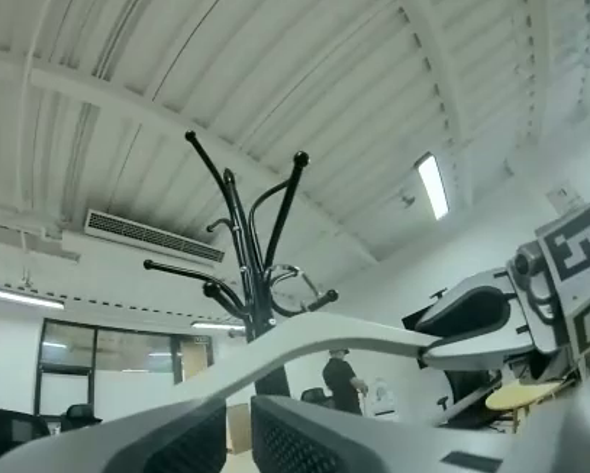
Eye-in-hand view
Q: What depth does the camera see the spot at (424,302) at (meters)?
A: around 4.86 m
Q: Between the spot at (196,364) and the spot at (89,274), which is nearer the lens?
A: the spot at (89,274)
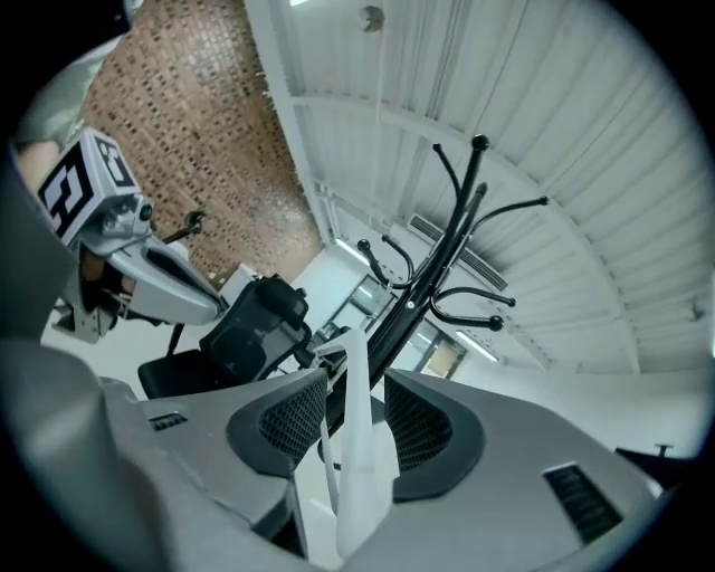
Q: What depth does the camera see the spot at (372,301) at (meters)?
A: around 7.22 m
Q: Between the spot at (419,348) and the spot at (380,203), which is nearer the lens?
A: the spot at (380,203)
